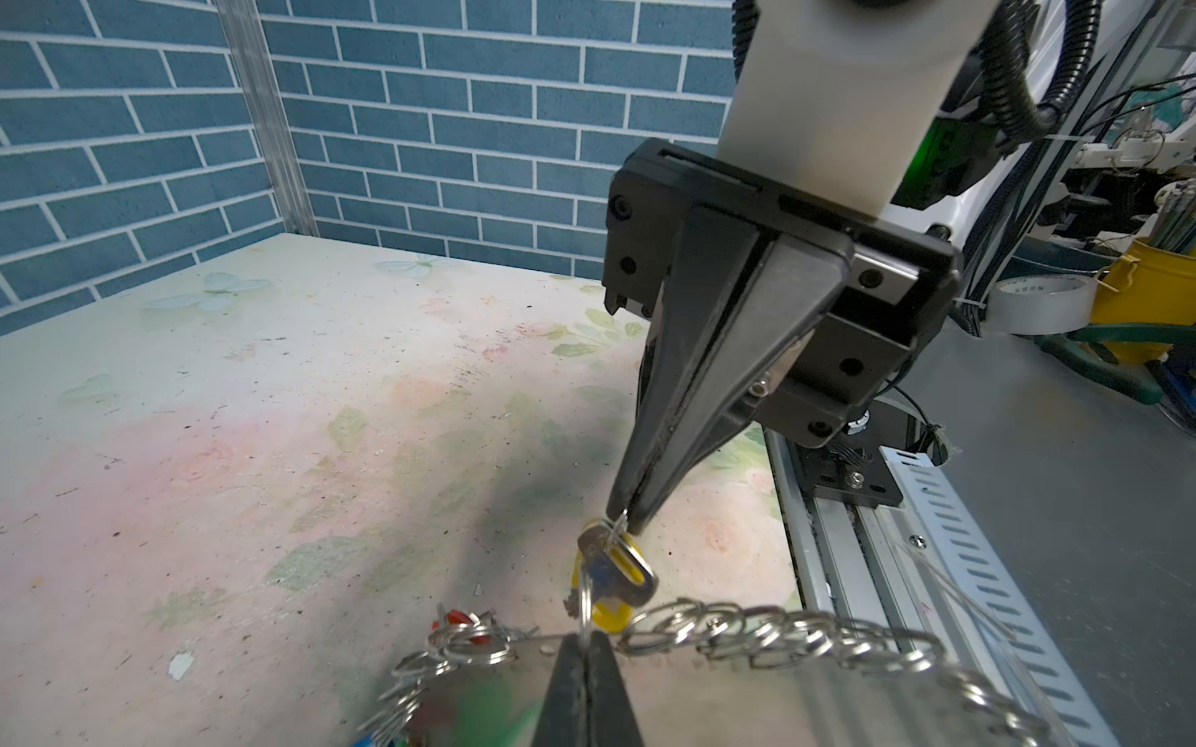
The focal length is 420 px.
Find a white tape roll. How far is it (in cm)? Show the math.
Location: (1042, 300)
Endpoints: (1038, 275), (1041, 334)
Size in the image = sqrt((1041 - 1038)**2 + (334 - 275)**2) = 59 px
True size ~ 7.9 cm
Depth = focal length * true size / size in the image = 420 * 7.9 / 59 = 56.2 cm
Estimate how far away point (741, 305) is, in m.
0.101
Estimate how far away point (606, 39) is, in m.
0.504
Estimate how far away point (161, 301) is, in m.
0.465
